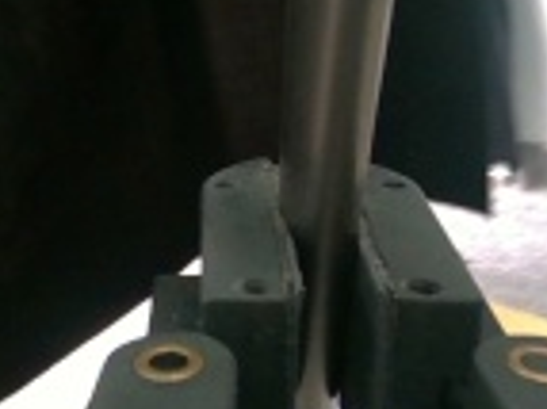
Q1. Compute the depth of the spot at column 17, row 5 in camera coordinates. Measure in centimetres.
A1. The camera is 129.0 centimetres from the spot at column 17, row 5.

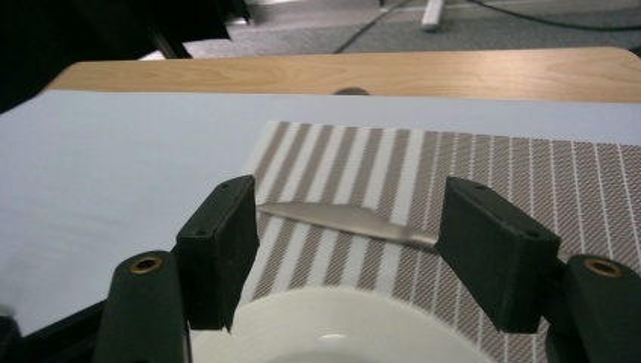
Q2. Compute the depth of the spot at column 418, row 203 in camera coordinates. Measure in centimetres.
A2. The camera is 23.4 centimetres from the spot at column 418, row 203.

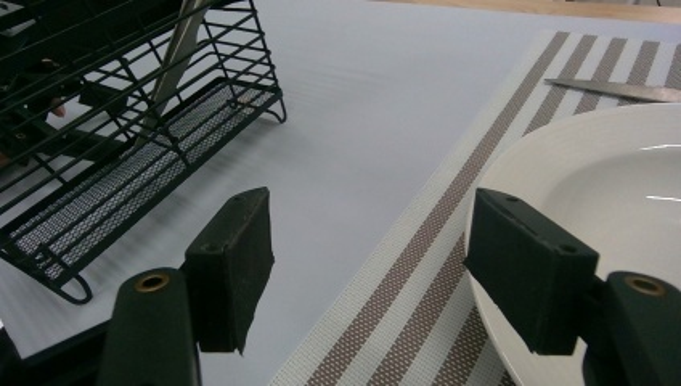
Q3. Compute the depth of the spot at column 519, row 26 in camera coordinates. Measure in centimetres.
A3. The camera is 36.1 centimetres from the spot at column 519, row 26.

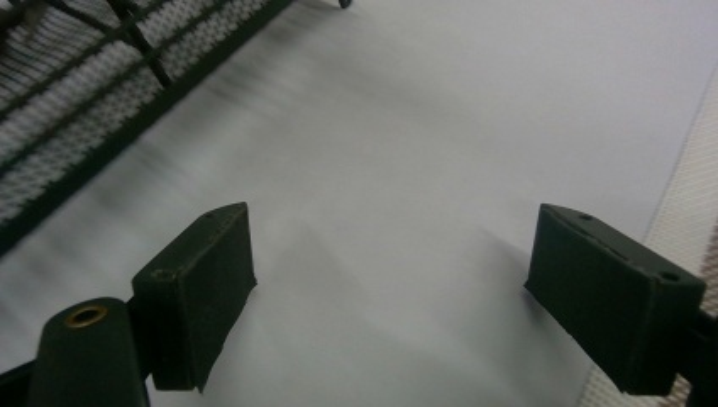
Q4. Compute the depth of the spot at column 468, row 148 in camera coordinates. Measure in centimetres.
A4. The camera is 12.7 centimetres from the spot at column 468, row 148.

